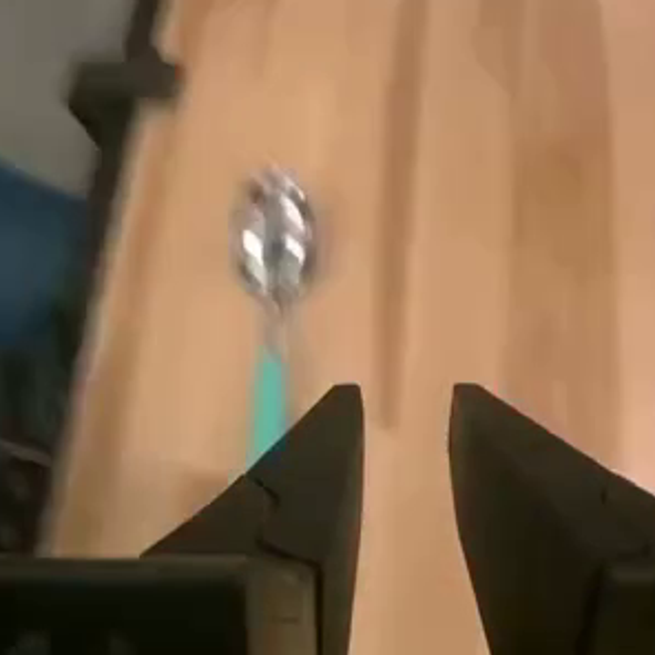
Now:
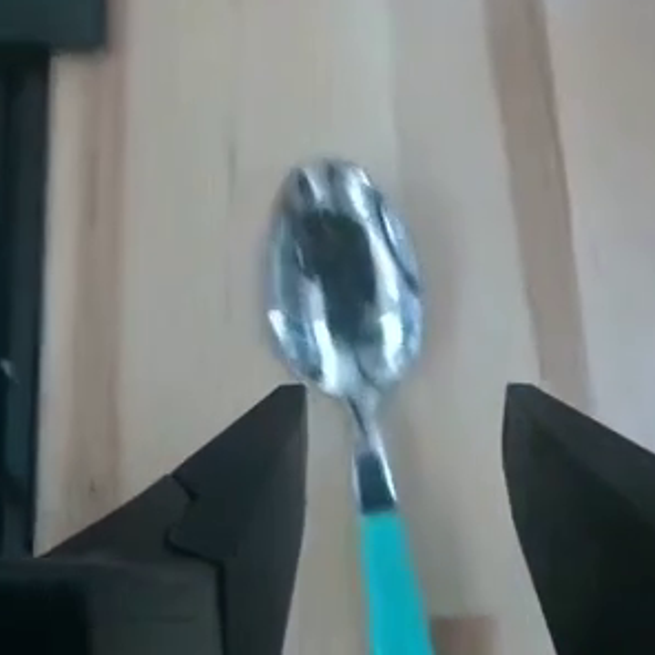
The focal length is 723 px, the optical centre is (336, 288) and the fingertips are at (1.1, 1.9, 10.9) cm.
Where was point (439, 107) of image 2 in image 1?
[349, 150]
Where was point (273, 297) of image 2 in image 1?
[239, 229]
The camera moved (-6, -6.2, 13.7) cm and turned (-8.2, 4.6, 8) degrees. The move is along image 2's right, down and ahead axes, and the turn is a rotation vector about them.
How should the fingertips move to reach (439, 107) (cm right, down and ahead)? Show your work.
In image 1: (349, 150)
Lens distortion: small
Corrected for the turn = (349, 150) rotated by (8.2, -4.6, -8) degrees = (263, 42)
Parallax in x = 263 - 439 = -176 px
Pixels from centre = 263 - 336 = -73 px
Depth = (focal length * move right - pixels from centre * move ahead) / parallax = (723 * (-6) - (-73) * 13.7) / (-176) = (-4338 - (-1000.1)) / (-176) = -3337.9 / (-176) = 19.0 cm
Right of the camera = (x - centre x) * depth / focal length = (439 - 336) * 19.0 / 723 = 2.7 cm
Down from the camera = (y - centre y) * depth / focal length = (107 - 288) * 19.0 / 723 = -4.8 cm
From the fingertips = (right, down, depth) - fingertips = (2.7, -4.8, 19.0) - (1.1, 1.9, 10.9) = (1.6, -6.7, 8.1) cm
Is that point where the fingertips would close? no
